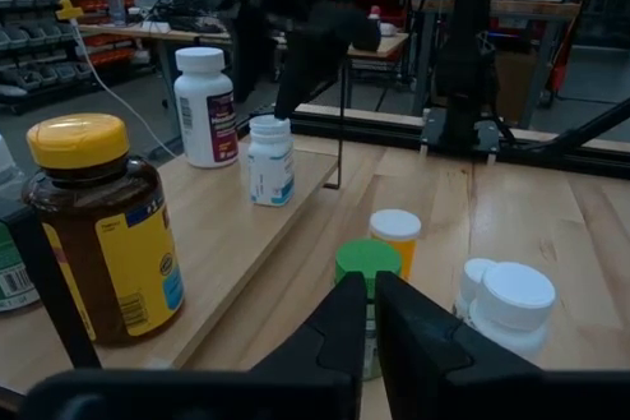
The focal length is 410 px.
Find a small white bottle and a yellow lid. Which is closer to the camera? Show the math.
Small white bottle: pixel (203, 86), depth ≈ 44.5 cm
Yellow lid: pixel (78, 141), depth ≈ 20.8 cm
Compare the depths: 20.8 < 44.5
Closer: yellow lid
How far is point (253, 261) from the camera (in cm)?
35.2
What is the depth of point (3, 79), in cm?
320.6
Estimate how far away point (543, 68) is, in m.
2.018
